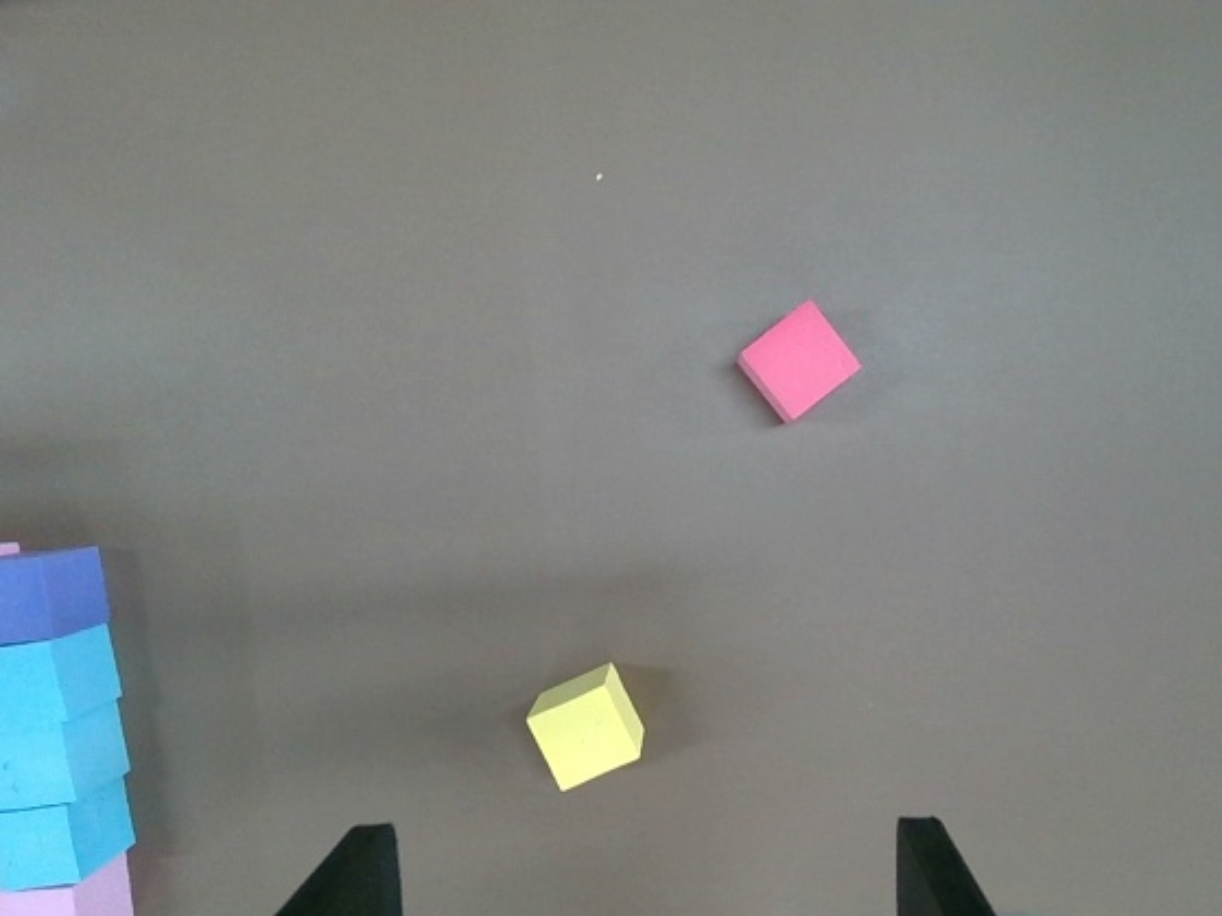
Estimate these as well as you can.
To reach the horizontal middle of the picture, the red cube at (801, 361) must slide left.
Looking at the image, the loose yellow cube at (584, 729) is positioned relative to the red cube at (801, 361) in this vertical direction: down.
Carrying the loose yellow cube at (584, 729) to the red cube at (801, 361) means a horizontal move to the right in the frame.
